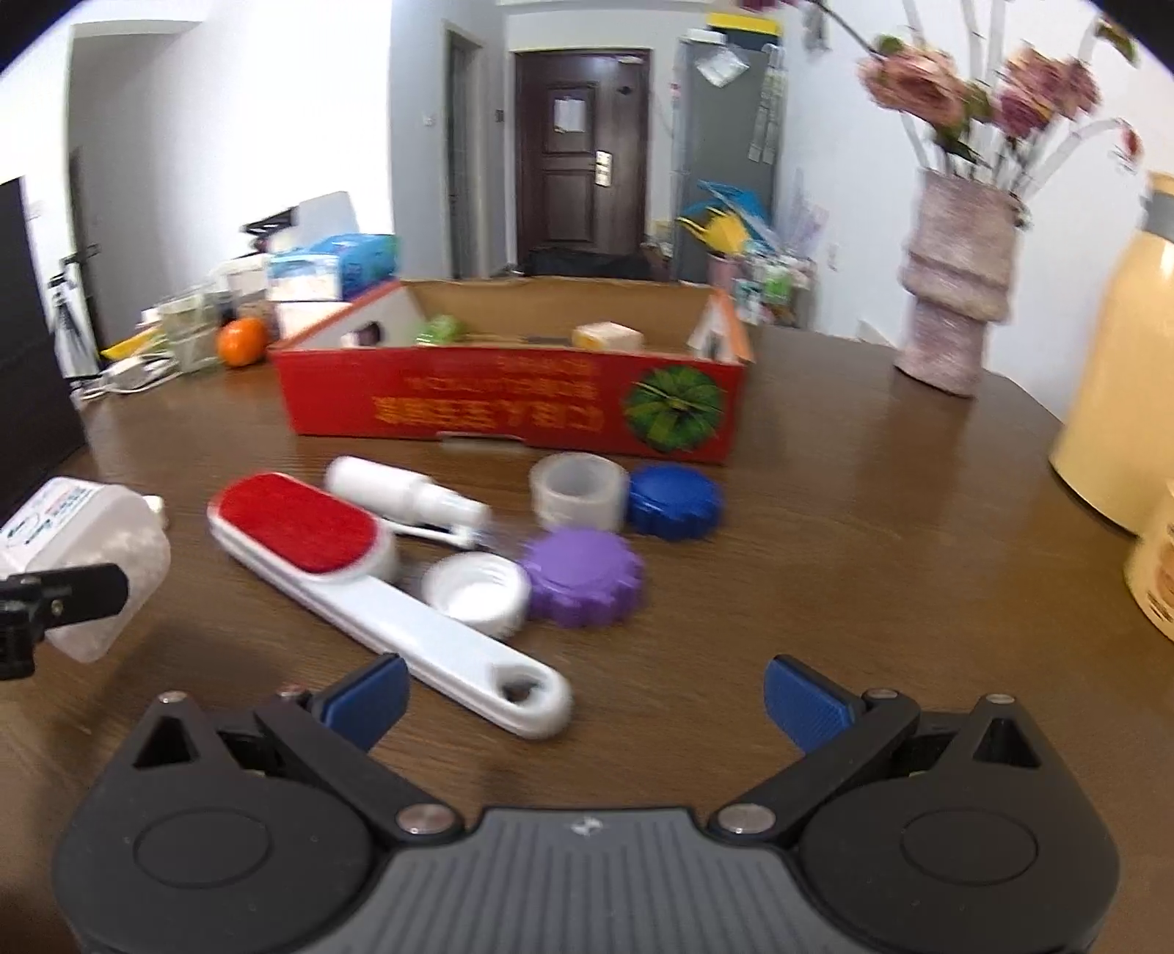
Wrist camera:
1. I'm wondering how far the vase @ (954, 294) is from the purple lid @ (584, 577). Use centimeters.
Somewhere around 49.7 centimeters.
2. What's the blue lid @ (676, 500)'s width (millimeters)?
About 50 millimeters across.
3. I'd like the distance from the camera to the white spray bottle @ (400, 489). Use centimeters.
Roughly 26.9 centimeters from the viewpoint.
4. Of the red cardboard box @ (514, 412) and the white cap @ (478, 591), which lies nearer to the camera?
The white cap is closer to the camera.
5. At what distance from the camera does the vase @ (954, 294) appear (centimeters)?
Estimated at 42.8 centimeters.
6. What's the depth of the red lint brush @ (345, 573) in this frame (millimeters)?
Somewhere near 218 millimeters.
